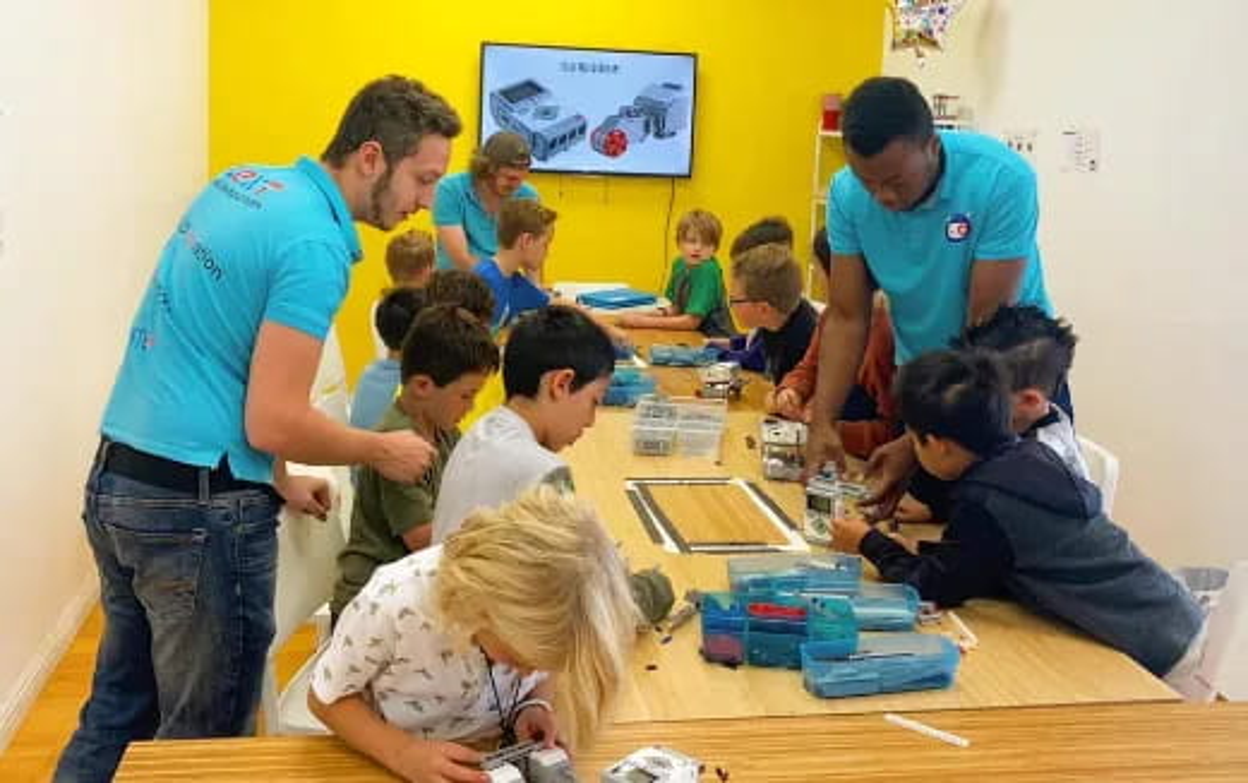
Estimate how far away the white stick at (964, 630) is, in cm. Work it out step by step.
Edges: (949, 610), (973, 648)
True size ~ 6.8 cm
Apparent size = sqrt((973 - 949)**2 + (648 - 610)**2) = 45 px
Focal length ~ 1210 px
Depth = focal length * true size / apparent size = 1210 * 6.8 / 45 = 182.8 cm
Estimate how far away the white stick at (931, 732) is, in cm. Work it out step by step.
Edges: (883, 715), (969, 745)
True size ~ 11.3 cm
Apparent size = sqrt((969 - 883)**2 + (745 - 715)**2) = 91 px
Depth = focal length * true size / apparent size = 1210 * 11.3 / 91 = 150.3 cm
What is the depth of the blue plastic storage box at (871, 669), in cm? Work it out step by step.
Edges: (801, 670), (961, 656)
True size ~ 21.6 cm
Apparent size = sqrt((961 - 801)**2 + (670 - 656)**2) = 161 px
Depth = focal length * true size / apparent size = 1210 * 21.6 / 161 = 162.3 cm
